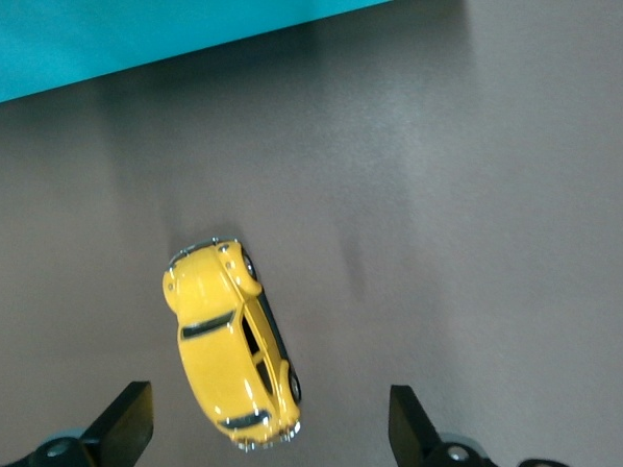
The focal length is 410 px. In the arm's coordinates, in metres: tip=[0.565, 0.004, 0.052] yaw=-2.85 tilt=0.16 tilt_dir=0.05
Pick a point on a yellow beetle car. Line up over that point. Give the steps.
Yellow beetle car: pixel (242, 375)
Going straight down, the gripper lands at: (289, 371)
Error right in the image ≈ -0.019 m
Error up in the image ≈ 0.005 m
Image right, in the arm's axes = (cos(yaw), sin(yaw)) = (cos(-2.85), sin(-2.85)) = (-0.958, -0.287)
Image up, in the arm's axes = (-sin(yaw), cos(yaw)) = (0.287, -0.958)
Move = error right * image right + error up * image up = -0.019 * (-0.958, -0.287) + 0.005 * (0.287, -0.958) = (0.020, 0.001) m
Goal = tip + move = (0.565, 0.004) + (0.020, 0.001) = (0.585, 0.005) m
Distance to move = sqrt(0.020^2 + 0.001^2) = 0.02002 m
Lined up already (within 0.02 m)? 0.02002 >= 0.02, so no
